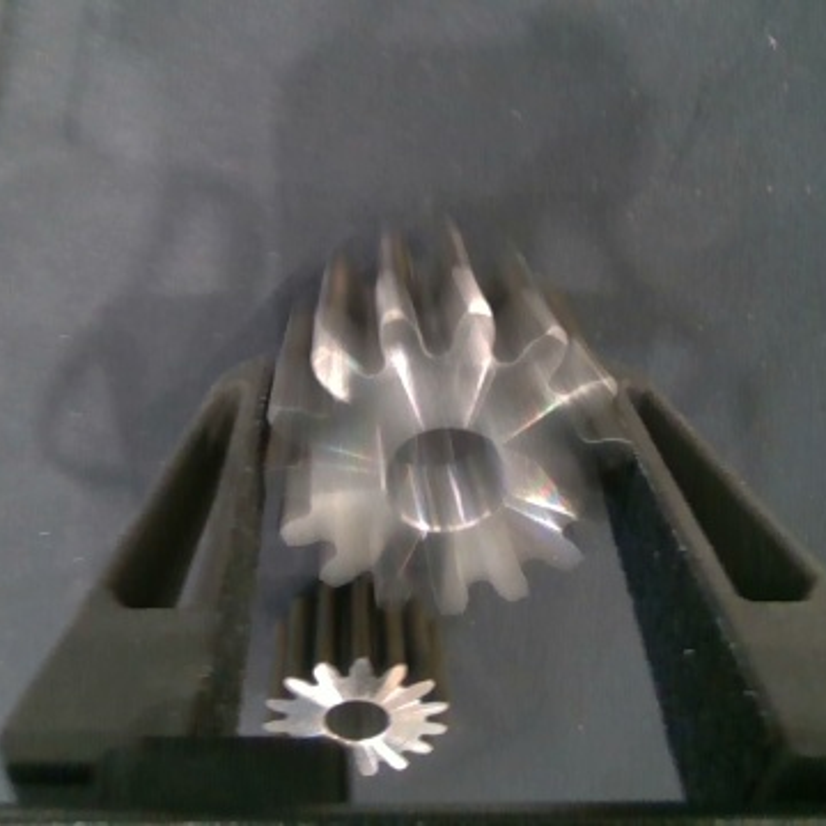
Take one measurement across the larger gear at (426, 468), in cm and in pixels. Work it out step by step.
Real size ≈ 5.1 cm
Edge pixels: (399, 597), (469, 267)
Apparent size = √((469 − 399)² + (597 − 267)²) = 337 px
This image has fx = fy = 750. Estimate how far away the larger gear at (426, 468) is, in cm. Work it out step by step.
Distance from the camera = focal length × real size / apparent size = 750 × 5.1 / 337 = 11.4 cm
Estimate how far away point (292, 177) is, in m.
0.130
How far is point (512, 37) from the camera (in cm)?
11.9
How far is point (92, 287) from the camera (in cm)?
13.9
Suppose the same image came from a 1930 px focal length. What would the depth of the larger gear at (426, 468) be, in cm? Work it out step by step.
Distance from the camera = focal length × real size / apparent size = 1930 × 5.1 / 337 = 29.2 cm
